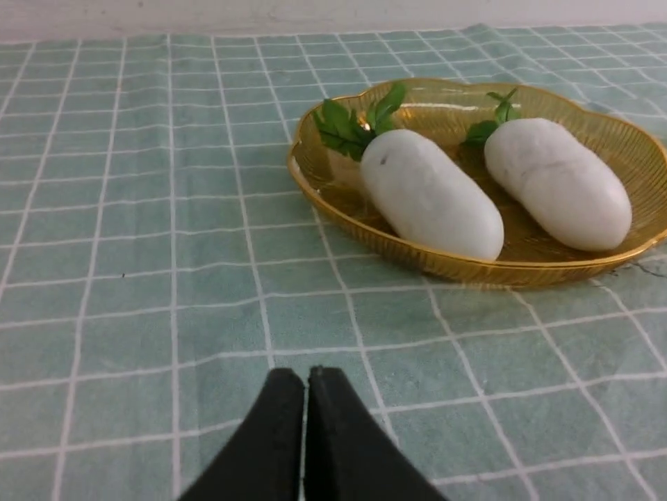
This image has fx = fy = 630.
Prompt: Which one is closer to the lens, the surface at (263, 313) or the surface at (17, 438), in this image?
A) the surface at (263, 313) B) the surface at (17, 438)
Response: B

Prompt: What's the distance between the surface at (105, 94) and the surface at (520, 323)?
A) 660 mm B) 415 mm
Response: B

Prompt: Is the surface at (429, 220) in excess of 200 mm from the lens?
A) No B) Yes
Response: B

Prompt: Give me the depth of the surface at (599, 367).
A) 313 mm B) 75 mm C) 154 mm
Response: A

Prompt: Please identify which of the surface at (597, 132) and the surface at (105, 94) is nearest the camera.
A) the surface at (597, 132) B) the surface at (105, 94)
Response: A

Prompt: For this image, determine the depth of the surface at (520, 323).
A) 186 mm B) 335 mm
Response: B

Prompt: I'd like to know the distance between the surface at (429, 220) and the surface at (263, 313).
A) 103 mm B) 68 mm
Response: A

